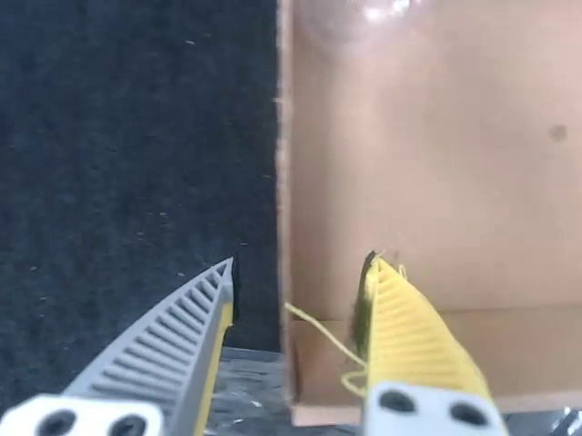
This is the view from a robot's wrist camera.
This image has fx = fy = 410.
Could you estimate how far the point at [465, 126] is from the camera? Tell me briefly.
Somewhere near 152 mm.

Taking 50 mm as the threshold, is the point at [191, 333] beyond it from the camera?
yep

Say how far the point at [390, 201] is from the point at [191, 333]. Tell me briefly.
That's roughly 91 mm.

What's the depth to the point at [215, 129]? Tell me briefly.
Roughly 148 mm from the viewpoint.

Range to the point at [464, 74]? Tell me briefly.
The point at [464, 74] sits about 149 mm away.

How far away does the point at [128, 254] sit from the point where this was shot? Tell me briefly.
Roughly 153 mm.

